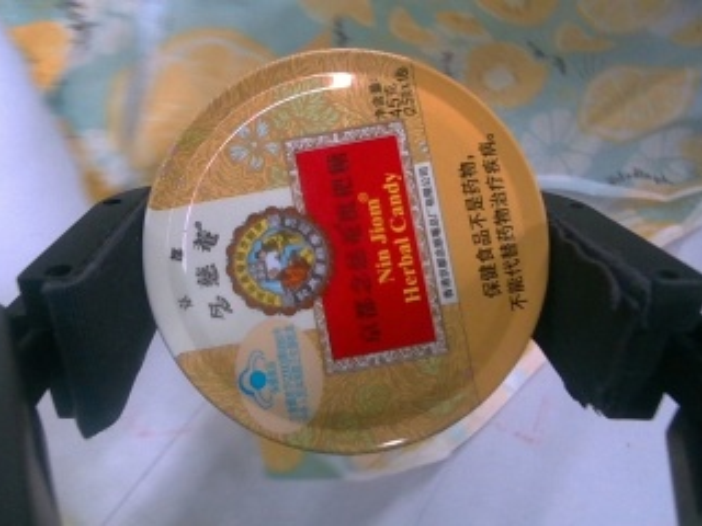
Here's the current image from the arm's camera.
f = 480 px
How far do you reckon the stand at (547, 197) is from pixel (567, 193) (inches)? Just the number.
Can't see any stand.

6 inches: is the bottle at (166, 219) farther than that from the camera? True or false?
No bottle in view.

Distance of pixel (632, 128) from the lens (inches)? Just the number.
10.1

Where in the image can you see a round gold candy tin?
(345, 255)

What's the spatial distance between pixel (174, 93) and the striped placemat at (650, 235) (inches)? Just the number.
Not found.

